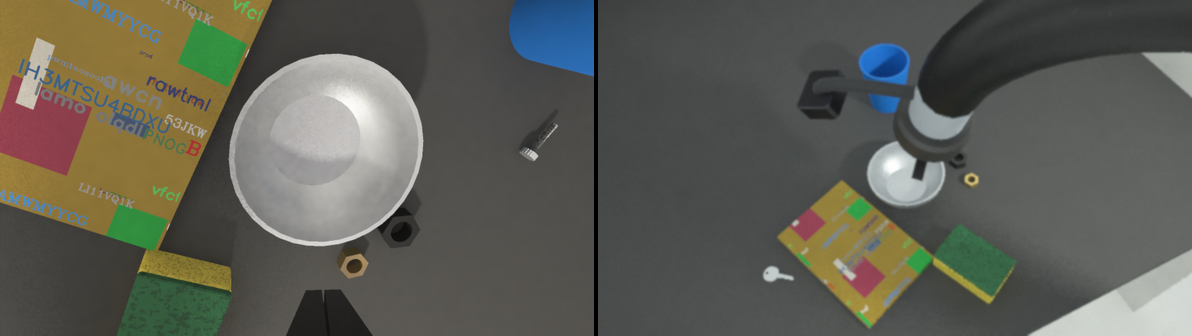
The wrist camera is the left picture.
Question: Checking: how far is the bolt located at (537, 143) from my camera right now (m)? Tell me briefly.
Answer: Estimated at 0.277 meters.

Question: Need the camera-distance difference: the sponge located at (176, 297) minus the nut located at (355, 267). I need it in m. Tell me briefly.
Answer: I'd say -0.054 meters.

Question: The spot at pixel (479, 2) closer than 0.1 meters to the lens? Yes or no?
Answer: no

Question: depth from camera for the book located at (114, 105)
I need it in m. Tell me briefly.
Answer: Looks like 0.213 meters.

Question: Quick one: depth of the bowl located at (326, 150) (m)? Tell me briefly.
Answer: The bowl located at (326, 150) sits about 0.252 meters away.

